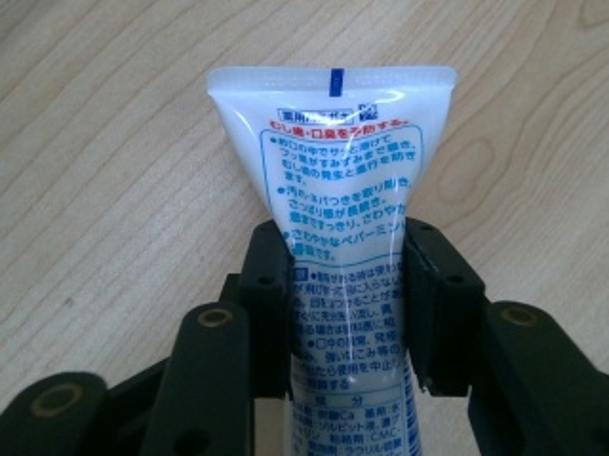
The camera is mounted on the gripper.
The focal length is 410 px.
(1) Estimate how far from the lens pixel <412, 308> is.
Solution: 8.6 centimeters.
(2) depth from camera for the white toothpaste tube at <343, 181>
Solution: 8.7 centimeters.
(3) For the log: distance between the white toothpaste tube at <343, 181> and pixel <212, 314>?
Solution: 3.8 centimeters.
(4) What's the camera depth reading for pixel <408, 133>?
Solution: 8.8 centimeters.
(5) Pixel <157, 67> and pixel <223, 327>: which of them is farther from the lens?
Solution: Pixel <157, 67>.
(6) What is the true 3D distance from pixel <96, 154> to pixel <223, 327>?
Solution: 8.2 centimeters.
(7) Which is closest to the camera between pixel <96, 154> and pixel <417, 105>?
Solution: Pixel <417, 105>.
